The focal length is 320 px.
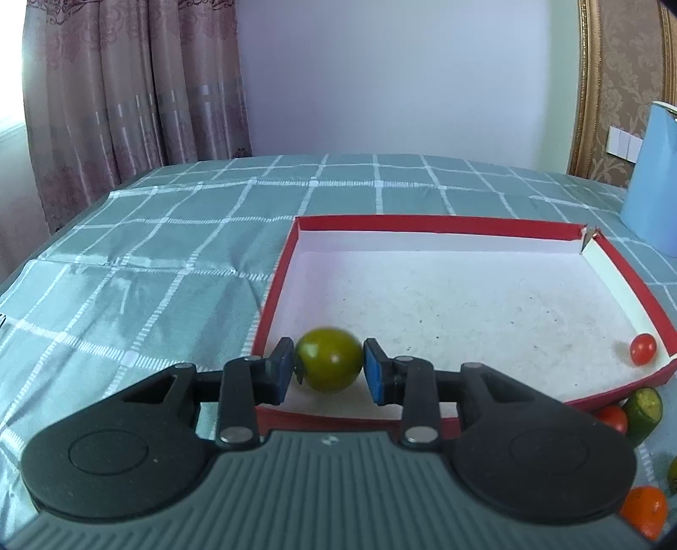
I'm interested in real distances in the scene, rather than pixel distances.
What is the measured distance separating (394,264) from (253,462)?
0.227 metres

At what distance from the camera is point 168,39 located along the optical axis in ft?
2.171

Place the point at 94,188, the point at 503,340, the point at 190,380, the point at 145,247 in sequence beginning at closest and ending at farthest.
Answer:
the point at 190,380 → the point at 503,340 → the point at 145,247 → the point at 94,188

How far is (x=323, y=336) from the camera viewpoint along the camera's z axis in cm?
14.4

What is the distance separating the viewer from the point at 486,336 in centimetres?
19.6

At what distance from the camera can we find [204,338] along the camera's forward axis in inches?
8.08

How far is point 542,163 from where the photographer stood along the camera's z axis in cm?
86.1

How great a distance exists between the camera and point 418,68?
856 mm

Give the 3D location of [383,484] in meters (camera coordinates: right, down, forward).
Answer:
(0.009, 0.039, 0.046)

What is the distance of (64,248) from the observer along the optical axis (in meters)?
0.322

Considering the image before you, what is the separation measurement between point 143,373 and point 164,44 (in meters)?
0.955

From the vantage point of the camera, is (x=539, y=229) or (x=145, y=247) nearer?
(x=539, y=229)

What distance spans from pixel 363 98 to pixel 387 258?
0.920 meters

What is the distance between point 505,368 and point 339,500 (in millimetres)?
172

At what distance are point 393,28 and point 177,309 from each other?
105.3 centimetres

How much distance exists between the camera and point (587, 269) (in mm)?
246

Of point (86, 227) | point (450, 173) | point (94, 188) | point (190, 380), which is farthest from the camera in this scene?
point (94, 188)

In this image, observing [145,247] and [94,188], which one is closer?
[145,247]

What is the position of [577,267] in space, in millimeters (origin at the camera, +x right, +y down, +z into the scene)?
(252, -1, 249)

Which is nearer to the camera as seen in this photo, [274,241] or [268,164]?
[274,241]

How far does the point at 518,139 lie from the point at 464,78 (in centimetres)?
27.2

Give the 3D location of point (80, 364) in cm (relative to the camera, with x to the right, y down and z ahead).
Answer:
(-19.1, 7.3, 17.6)

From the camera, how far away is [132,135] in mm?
674
